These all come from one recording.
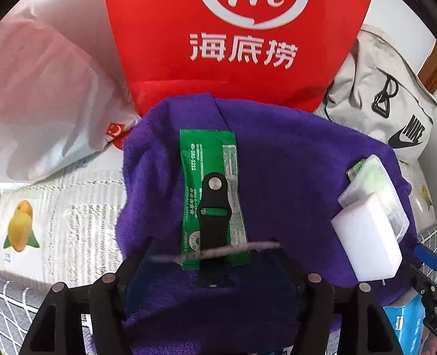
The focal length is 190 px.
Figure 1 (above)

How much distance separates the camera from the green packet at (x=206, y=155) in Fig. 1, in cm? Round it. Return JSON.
{"result_cm": 17}
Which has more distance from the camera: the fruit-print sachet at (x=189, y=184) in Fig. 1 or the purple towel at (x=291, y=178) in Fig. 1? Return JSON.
{"result": "purple towel"}
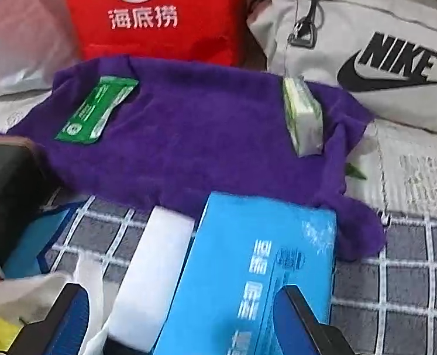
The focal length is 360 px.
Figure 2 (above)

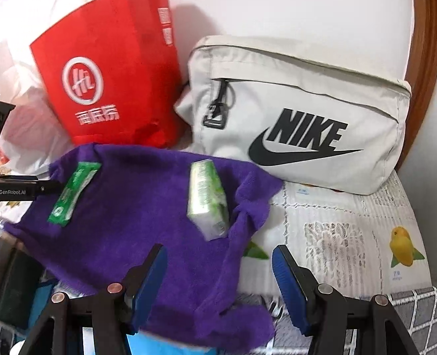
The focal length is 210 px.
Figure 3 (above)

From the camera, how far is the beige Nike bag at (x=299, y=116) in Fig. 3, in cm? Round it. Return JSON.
{"result_cm": 21}
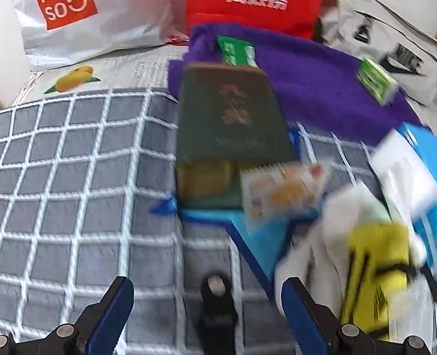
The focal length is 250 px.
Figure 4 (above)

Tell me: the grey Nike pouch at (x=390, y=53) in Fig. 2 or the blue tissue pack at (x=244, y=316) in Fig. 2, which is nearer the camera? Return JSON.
{"result": "blue tissue pack"}
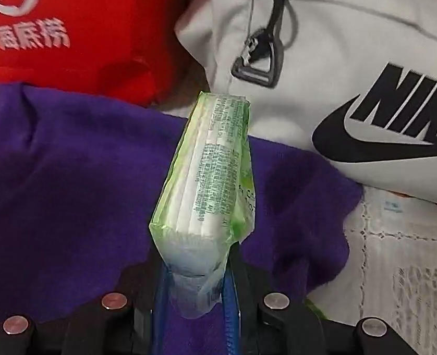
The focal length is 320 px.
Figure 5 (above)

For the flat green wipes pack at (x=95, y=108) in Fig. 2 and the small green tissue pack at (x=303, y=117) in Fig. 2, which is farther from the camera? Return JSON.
{"result": "flat green wipes pack"}
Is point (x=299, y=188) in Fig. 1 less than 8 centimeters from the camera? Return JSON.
{"result": false}
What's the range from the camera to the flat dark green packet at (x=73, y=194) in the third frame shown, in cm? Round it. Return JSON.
{"result_cm": 27}
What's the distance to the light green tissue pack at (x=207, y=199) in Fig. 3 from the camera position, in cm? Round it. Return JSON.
{"result_cm": 19}
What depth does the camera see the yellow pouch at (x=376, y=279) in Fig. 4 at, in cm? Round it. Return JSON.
{"result_cm": 13}
